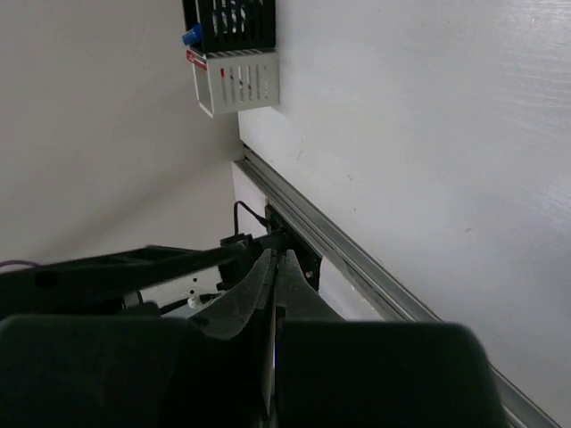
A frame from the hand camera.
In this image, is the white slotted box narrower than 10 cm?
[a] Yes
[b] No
a
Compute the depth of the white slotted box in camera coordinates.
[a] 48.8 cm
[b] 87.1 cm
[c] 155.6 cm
a
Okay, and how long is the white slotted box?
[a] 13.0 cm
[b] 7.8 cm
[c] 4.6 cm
a
